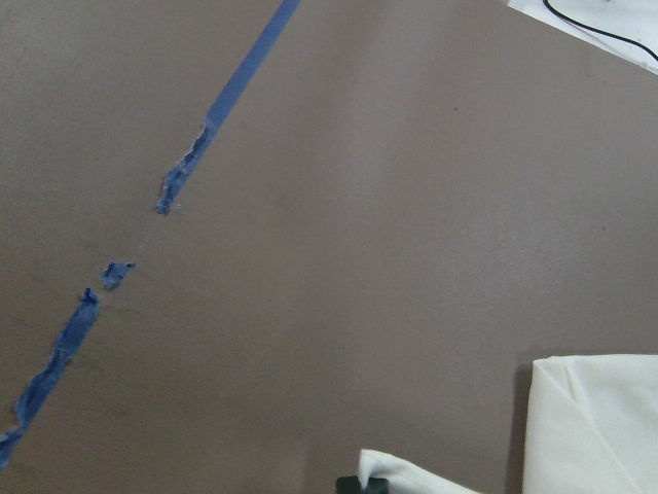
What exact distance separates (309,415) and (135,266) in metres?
0.10

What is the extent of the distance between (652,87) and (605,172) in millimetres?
102

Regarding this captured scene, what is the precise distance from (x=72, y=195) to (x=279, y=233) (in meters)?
0.10

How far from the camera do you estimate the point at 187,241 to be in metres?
0.22

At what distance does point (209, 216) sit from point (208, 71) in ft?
0.30

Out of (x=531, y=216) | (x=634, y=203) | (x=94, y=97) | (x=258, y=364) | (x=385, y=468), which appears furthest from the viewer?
(x=634, y=203)

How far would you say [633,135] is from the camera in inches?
12.46

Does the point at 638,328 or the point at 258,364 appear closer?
the point at 258,364

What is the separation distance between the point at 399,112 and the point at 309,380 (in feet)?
0.54

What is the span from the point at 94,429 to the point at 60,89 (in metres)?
0.17

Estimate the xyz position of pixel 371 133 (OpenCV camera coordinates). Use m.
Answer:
(0.024, -0.066, 0.272)

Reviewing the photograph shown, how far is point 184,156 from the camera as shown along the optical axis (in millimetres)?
242

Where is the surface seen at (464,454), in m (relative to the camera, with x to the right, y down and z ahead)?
(0.059, 0.089, 0.208)

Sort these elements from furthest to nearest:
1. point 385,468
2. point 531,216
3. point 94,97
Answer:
point 531,216 > point 94,97 > point 385,468

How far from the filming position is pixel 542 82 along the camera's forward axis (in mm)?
320

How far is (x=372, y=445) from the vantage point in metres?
0.20

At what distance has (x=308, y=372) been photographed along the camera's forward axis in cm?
20.9

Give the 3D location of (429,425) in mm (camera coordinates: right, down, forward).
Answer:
(44, 77, 210)

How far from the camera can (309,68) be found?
28.3 cm

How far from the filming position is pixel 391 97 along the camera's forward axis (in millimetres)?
287

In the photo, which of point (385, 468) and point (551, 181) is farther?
point (551, 181)

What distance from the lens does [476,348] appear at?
9.06 inches
